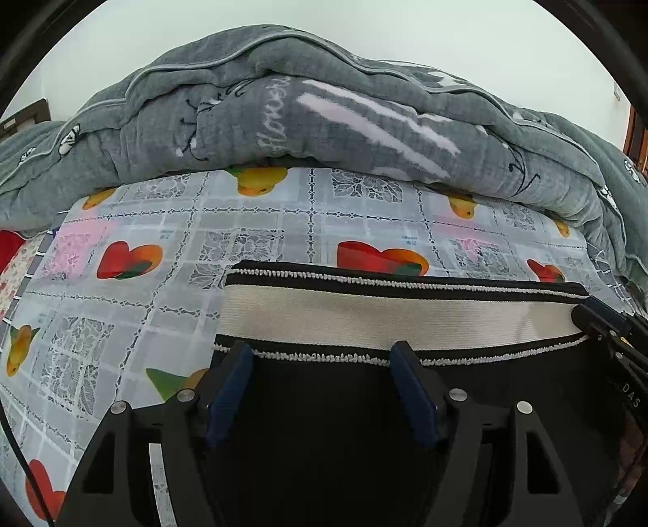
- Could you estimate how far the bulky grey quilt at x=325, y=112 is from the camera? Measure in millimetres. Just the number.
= 201
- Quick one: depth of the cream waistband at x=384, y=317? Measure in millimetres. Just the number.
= 121
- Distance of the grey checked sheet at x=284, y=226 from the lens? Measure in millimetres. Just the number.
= 221
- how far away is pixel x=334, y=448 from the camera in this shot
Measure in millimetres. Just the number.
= 92
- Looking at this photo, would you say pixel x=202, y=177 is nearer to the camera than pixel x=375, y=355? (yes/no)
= no
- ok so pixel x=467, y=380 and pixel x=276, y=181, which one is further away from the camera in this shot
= pixel x=276, y=181
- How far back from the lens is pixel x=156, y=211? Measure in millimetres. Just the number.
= 225
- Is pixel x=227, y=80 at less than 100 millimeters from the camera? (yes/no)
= no
